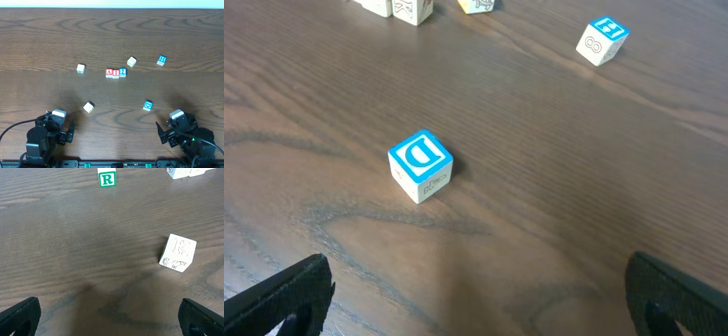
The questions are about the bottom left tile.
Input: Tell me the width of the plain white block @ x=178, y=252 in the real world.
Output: Approx. 1.3 inches
